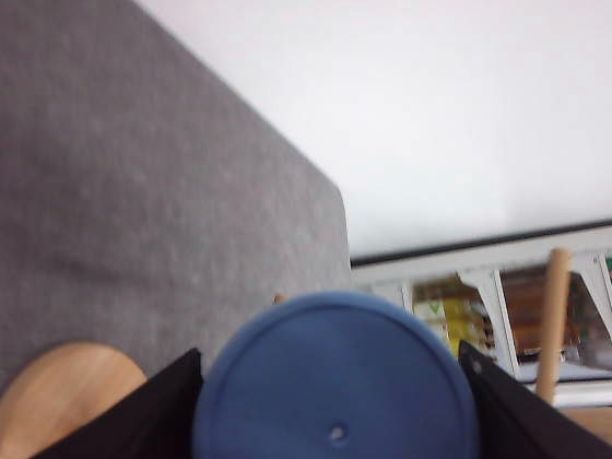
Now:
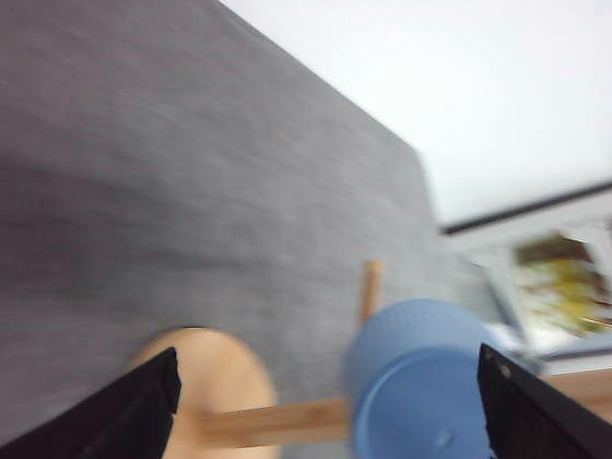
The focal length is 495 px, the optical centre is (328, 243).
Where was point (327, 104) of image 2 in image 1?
[257, 133]
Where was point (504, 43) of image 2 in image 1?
[425, 106]
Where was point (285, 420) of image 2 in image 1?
hidden
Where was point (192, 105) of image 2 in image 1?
[122, 120]
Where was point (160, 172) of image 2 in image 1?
[78, 183]
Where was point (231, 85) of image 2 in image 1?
[164, 104]
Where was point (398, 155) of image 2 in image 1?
[319, 189]
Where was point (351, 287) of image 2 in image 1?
[256, 313]
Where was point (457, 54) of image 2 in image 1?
[383, 108]
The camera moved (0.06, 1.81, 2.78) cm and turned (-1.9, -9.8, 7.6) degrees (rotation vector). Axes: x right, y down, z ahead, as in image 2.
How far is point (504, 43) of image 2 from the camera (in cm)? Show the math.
Same point in image 1: (425, 106)
Lens distortion: small
Without the rotation = (425, 106) rotated by (1.9, 9.8, -7.6) degrees = (496, 63)
Disparity in y = 63 - 43 = 20 px
Pixels from centre = 63 - 243 = -180 px
Depth = (focal length * move down - pixels from centre * move ahead) / disparity = (495 * 1.81 - (-180) * 2.78) / 20 = (895.95 - (-500.4)) / 20 = 1396.35 / 20 = 69.8 cm
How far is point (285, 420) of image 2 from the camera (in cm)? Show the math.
Same point in image 1: hidden, so can't triangulate
Estimated depth ≈ 32.2 cm
